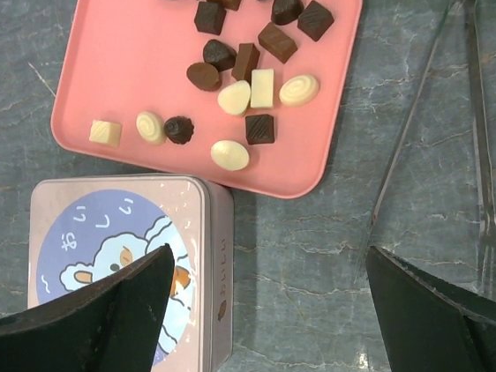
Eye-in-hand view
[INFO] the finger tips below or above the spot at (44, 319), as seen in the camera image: Above
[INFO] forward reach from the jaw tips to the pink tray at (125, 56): 286 mm
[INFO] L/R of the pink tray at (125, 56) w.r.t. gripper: Left
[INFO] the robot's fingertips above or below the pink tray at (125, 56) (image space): Below
